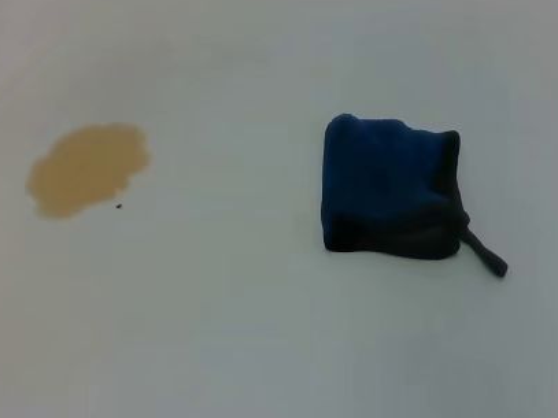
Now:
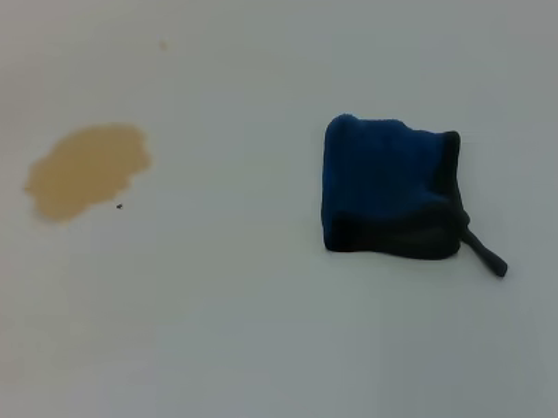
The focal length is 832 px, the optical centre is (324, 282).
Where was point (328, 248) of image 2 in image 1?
[327, 248]
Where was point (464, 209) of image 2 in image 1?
[463, 208]
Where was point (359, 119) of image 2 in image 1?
[360, 119]
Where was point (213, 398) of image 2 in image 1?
[213, 398]
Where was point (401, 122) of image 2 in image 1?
[401, 122]
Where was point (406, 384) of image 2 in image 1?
[406, 384]
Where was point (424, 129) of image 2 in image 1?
[424, 129]
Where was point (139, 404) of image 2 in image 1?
[139, 404]
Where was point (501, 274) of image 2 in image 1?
[500, 274]
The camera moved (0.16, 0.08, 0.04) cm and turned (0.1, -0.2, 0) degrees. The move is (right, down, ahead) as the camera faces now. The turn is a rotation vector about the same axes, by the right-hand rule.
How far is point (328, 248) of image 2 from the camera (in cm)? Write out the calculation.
Match in image 1: (327, 248)
Lens distortion: small
Without the rotation = (327, 248) rotated by (-0.1, 0.2, 0) degrees = (330, 249)
Shift in x = 330 - 328 = 2 px, too small to triangulate
Depth ≈ 57.2 cm
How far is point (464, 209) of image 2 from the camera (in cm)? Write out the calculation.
Match in image 1: (463, 208)
Lens distortion: small
Without the rotation = (463, 208) rotated by (-0.1, 0.2, 0) degrees = (466, 209)
Shift in x = 466 - 464 = 2 px, too small to triangulate
Depth ≈ 58.4 cm
